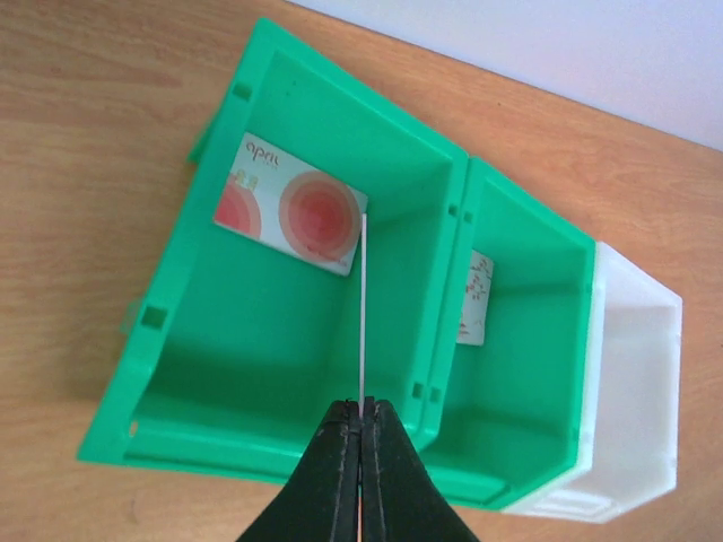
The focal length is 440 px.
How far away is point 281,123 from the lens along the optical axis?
226 millimetres

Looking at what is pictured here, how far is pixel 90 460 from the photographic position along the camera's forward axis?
0.155 meters

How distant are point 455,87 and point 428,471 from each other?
0.918 ft

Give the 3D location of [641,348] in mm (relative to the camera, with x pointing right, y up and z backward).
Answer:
(223, -64, -345)

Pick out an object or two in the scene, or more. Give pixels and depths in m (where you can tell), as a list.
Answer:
- white bin (650,340): 0.342 m
- thin credit card (362,317)
- green bin (171,340)

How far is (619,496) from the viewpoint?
32.1cm

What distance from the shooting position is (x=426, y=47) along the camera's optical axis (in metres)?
0.339

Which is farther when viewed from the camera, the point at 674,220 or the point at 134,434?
the point at 674,220

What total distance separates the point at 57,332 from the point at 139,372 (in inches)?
3.18

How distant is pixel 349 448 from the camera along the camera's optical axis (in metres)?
0.075

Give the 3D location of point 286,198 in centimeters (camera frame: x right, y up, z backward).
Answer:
(-4.0, 3.9, -24.9)

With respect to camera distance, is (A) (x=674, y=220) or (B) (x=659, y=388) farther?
(A) (x=674, y=220)

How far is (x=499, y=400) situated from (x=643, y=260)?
0.308 metres

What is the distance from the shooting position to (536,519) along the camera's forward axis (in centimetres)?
34.2

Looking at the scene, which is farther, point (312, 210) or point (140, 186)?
point (312, 210)

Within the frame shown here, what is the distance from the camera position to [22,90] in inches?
7.72

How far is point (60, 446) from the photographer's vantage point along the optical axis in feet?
0.618

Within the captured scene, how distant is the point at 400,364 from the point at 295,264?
0.089m
